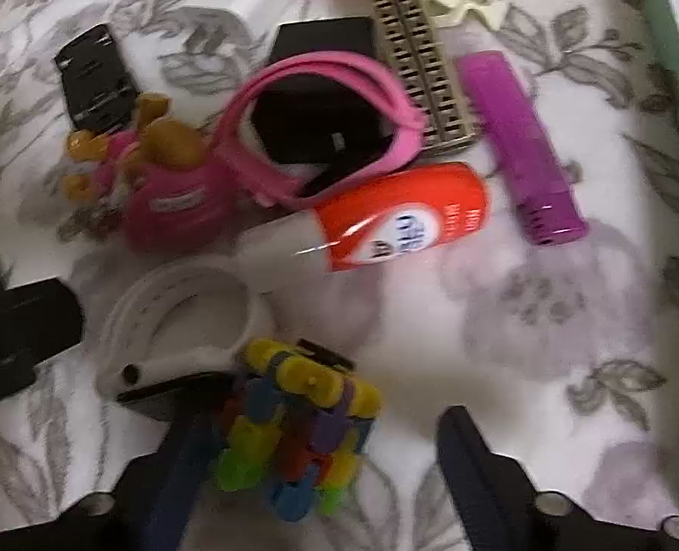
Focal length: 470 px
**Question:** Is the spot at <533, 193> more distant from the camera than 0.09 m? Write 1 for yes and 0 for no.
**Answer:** 1

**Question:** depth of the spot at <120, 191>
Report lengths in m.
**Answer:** Around 0.133 m.

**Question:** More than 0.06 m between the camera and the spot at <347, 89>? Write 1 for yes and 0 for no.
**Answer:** 1

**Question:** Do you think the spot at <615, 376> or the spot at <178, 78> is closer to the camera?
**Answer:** The spot at <615, 376>.

